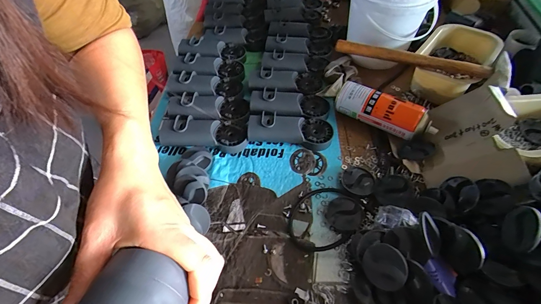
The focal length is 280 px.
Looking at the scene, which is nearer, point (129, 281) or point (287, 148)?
point (129, 281)

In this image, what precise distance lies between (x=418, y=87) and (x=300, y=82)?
0.254m

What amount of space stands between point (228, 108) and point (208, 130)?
7.8 cm

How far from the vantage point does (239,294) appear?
39.6 centimetres

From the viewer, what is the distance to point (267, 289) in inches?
15.65

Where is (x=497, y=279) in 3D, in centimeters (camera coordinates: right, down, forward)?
(28.1, 15.7, 34.7)

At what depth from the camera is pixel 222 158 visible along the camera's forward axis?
1.754 ft

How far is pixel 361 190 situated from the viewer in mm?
476

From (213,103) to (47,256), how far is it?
1.406 feet

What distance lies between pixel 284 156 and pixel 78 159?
36.3 cm

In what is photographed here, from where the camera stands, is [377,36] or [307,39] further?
[307,39]

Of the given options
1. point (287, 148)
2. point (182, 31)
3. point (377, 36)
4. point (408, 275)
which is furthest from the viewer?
point (182, 31)

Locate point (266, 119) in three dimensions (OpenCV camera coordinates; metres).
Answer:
(-0.007, -0.064, 0.546)

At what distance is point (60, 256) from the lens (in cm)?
19.0

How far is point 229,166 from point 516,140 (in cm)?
53.2

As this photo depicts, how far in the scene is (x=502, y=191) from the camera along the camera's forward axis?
41.0 centimetres

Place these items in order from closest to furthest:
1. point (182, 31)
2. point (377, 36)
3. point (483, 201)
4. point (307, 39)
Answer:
1. point (483, 201)
2. point (377, 36)
3. point (307, 39)
4. point (182, 31)

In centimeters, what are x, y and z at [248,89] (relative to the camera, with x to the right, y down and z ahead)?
(-4.7, -13.6, 61.4)

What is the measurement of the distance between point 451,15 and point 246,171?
0.675m

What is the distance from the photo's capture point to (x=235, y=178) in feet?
1.671

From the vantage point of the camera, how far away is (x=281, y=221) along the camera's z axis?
1.506ft

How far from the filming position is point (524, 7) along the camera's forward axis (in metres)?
0.736

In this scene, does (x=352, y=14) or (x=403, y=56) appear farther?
(x=352, y=14)
